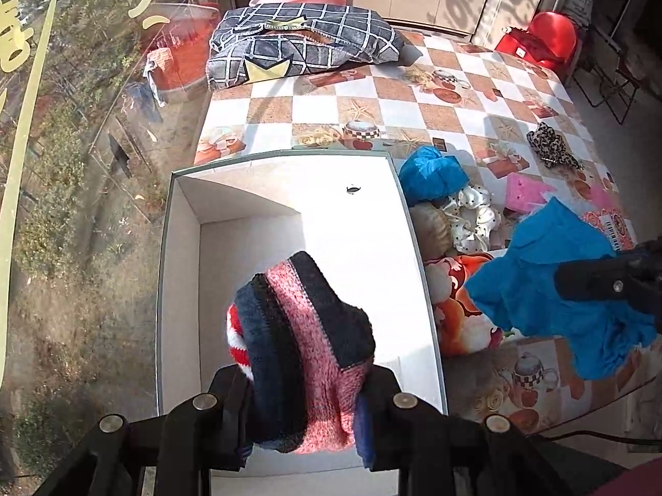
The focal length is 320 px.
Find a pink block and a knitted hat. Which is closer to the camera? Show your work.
Pink block: at (522, 194), depth ~ 29.1 cm
Knitted hat: at (289, 321), depth ~ 9.2 cm
Compare the depths: 9.2 < 29.1
Answer: knitted hat
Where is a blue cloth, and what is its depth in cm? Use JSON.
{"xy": [428, 176], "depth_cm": 30.1}
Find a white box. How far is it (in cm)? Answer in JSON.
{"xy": [238, 217], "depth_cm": 34.8}
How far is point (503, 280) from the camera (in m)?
0.126
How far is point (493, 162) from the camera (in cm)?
38.7
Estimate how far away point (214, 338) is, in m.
0.303
